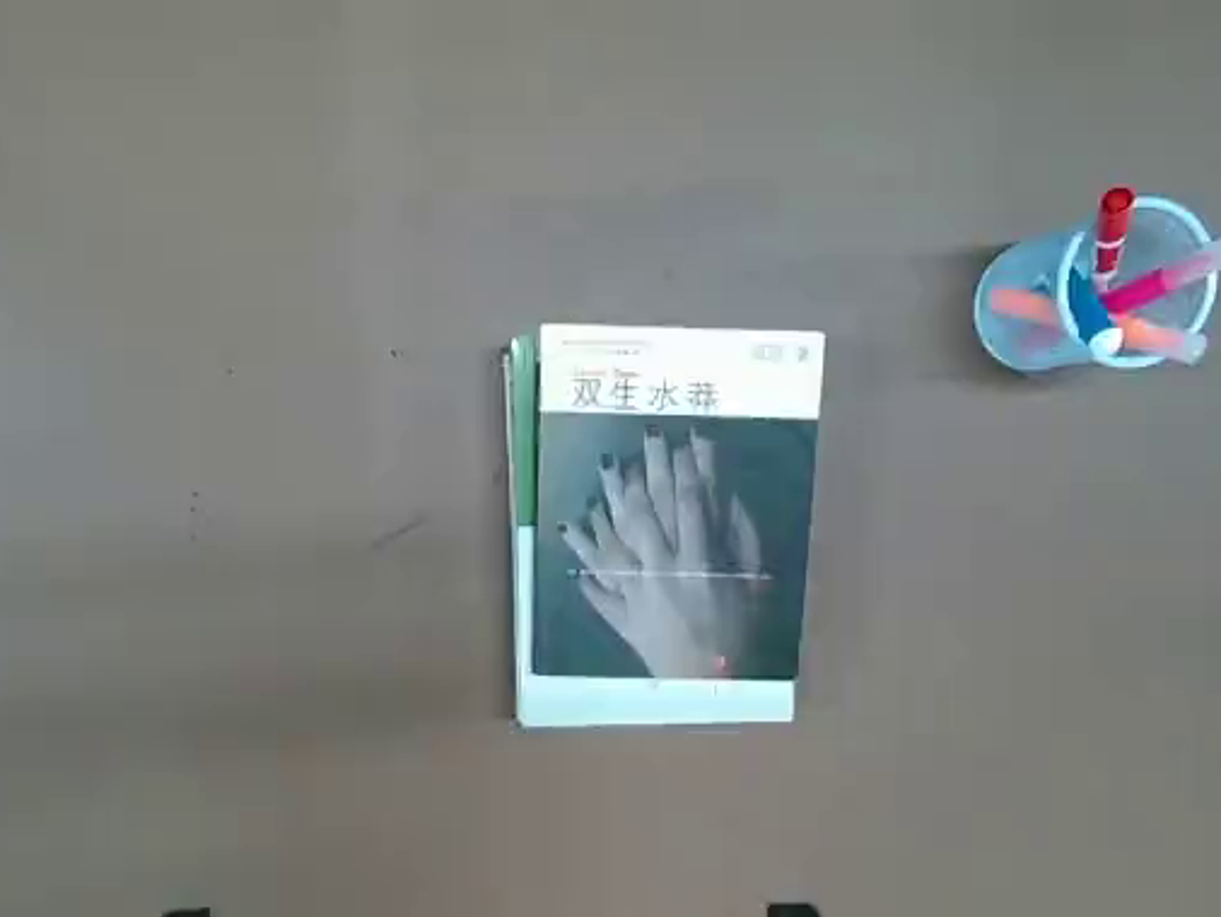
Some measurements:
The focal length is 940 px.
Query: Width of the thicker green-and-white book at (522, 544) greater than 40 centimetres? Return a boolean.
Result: false
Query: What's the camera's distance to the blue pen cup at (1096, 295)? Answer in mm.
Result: Looks like 532 millimetres.
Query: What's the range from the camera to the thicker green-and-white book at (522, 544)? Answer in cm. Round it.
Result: Roughly 57 centimetres from the viewpoint.
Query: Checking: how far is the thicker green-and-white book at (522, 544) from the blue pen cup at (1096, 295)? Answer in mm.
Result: About 362 millimetres.
